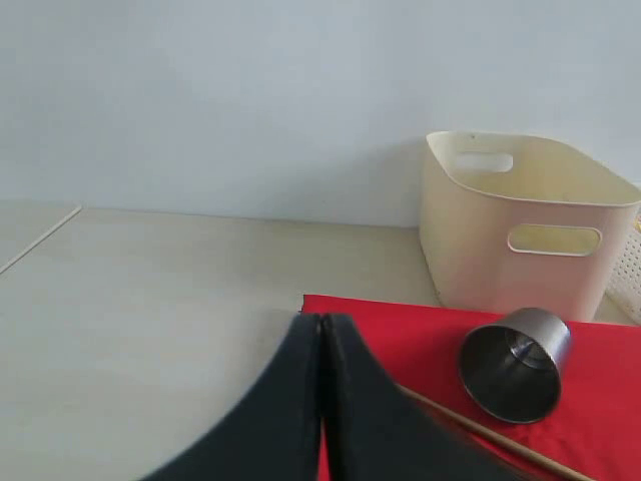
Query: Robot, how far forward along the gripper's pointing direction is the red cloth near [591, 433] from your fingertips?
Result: Something like 18.0 cm.
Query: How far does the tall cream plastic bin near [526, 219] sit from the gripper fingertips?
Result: Around 35.8 cm, I'd say.
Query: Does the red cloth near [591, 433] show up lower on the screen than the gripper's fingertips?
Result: Yes.
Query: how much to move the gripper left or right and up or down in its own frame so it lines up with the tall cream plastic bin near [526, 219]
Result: Shift 17.8 cm right and 8.0 cm down.
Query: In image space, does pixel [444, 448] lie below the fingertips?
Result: Yes.
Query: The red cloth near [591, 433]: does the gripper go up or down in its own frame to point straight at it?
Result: Move down.
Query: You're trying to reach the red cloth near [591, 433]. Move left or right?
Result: Right.
